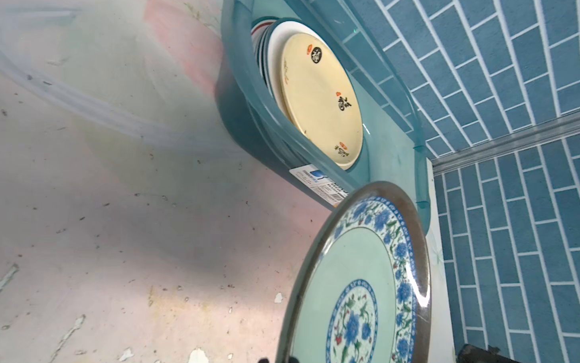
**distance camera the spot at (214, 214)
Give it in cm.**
It's roughly 24.6 centimetres from the lens.

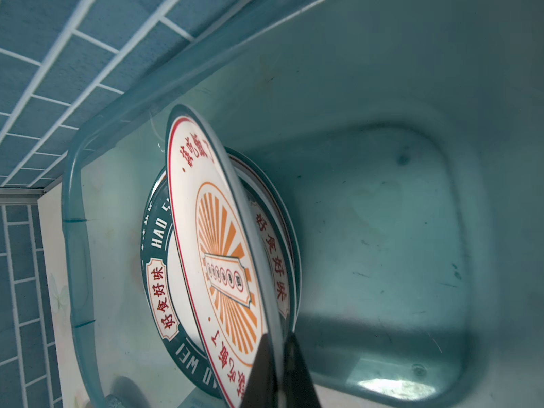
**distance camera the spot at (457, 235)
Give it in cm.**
It's roughly 13.6 centimetres from the lens.

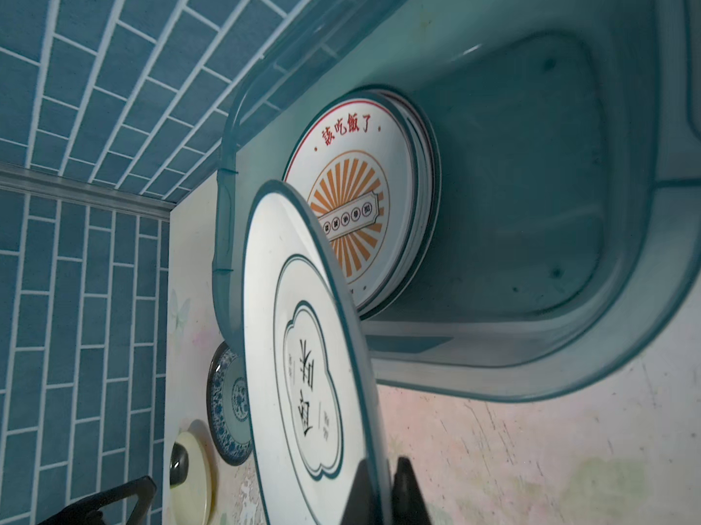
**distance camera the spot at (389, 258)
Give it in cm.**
It's roughly 24.5 centimetres from the lens.

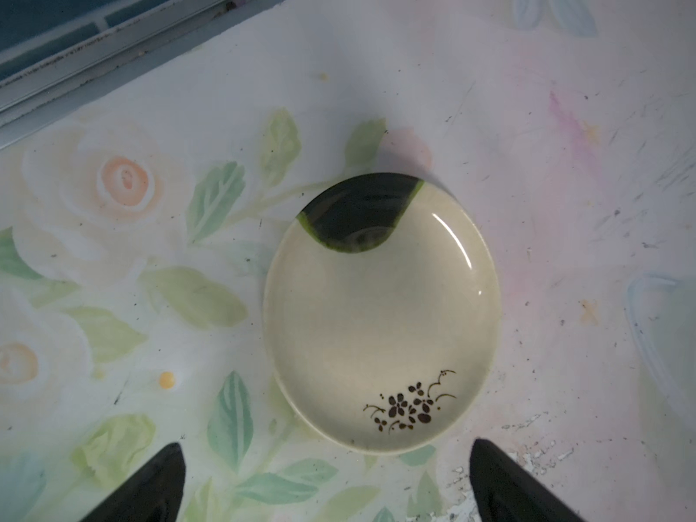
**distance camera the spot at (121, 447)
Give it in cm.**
It's roughly 13.4 centimetres from the lens.

